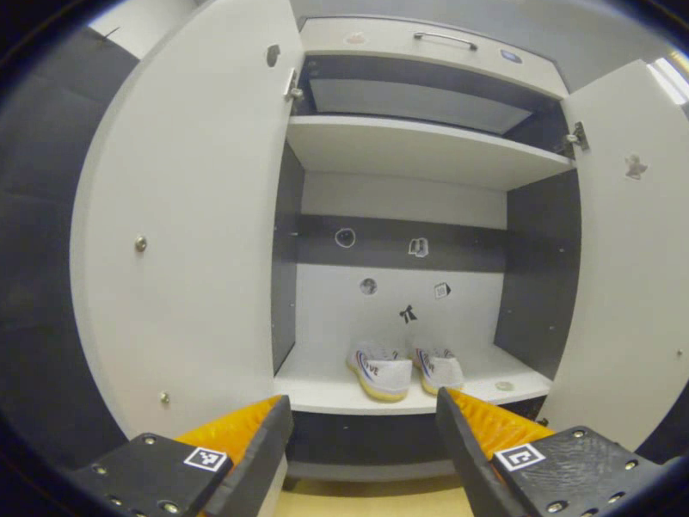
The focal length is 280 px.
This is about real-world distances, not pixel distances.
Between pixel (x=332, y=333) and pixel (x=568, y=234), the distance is 58.2 centimetres.
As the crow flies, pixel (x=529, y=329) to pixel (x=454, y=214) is 36.0 centimetres.
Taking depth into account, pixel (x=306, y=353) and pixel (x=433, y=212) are 48.3 centimetres apart.
